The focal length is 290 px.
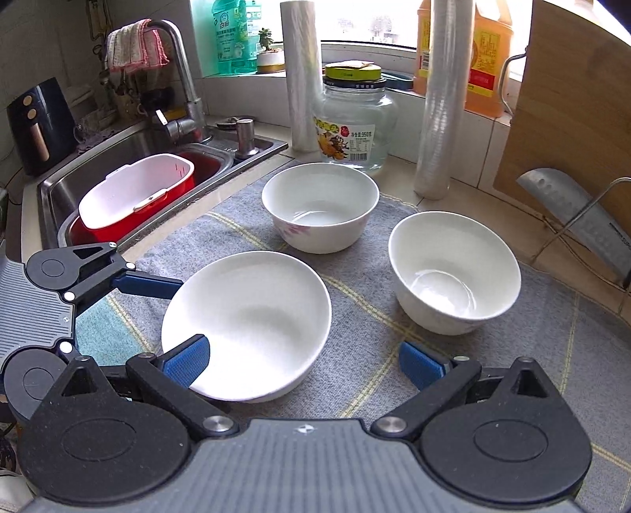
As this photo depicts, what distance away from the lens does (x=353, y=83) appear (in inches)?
11.65

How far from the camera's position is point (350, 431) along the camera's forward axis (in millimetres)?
51

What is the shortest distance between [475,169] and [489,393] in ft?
1.239

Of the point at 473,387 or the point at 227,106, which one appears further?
the point at 227,106

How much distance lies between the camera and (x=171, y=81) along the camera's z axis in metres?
0.652

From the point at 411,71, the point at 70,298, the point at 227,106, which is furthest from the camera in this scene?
the point at 227,106

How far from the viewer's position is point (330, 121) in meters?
0.332

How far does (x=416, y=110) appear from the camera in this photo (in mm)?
355

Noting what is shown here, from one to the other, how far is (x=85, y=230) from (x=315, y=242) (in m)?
0.415

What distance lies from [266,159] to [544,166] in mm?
389

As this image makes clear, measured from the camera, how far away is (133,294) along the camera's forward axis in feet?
0.610

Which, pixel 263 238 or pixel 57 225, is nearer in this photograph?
pixel 263 238

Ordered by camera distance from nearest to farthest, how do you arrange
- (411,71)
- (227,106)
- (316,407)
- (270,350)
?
(316,407)
(270,350)
(411,71)
(227,106)

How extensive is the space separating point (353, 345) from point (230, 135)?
48.8 centimetres

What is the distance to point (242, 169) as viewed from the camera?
415 mm

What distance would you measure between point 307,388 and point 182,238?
21.2 centimetres

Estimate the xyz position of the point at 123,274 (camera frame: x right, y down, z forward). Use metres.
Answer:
(-0.129, 0.003, 0.179)

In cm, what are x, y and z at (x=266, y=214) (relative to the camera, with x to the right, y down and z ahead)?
(-4.4, -6.4, 33.3)

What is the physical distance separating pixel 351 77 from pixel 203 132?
361 millimetres

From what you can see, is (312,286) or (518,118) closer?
(312,286)

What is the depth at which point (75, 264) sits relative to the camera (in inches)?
6.03

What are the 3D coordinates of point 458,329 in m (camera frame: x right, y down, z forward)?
(0.109, 0.042, 0.186)

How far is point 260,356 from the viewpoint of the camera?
207 millimetres
